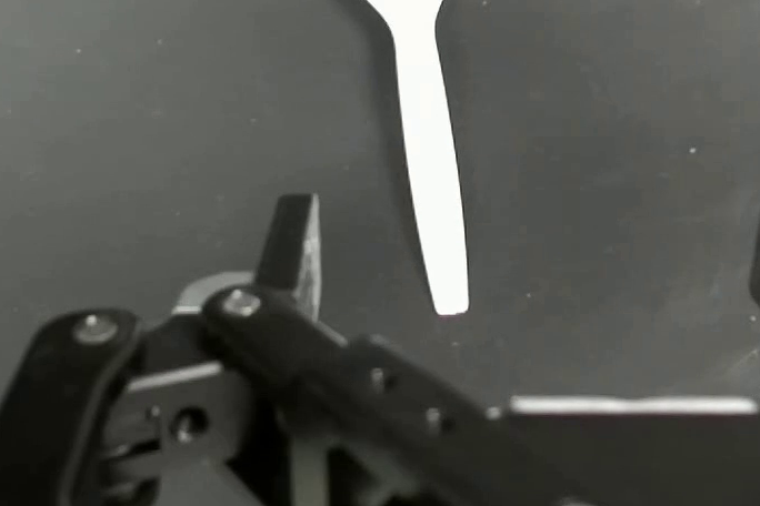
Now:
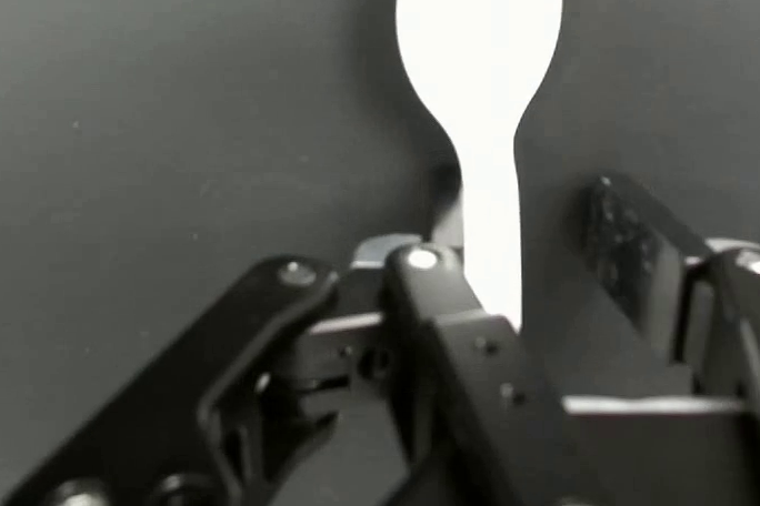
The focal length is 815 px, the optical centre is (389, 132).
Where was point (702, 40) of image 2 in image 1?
out of view
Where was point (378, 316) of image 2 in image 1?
on the gripper
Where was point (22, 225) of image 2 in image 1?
[120, 123]
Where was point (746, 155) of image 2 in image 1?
[655, 29]
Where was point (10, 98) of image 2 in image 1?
[105, 26]
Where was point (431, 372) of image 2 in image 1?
on the gripper
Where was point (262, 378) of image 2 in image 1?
on the gripper
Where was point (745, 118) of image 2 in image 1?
[652, 1]
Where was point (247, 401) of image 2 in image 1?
on the gripper
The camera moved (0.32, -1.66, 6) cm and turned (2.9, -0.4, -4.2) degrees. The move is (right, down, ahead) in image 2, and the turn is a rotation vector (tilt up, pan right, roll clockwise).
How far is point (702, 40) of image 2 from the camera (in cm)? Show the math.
Match in image 1: out of view, so can't triangulate
Estimated depth ≈ 16.6 cm
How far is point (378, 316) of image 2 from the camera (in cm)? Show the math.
Match in image 1: it moves with the camera, so can't triangulate
Estimated depth ≈ 11.5 cm
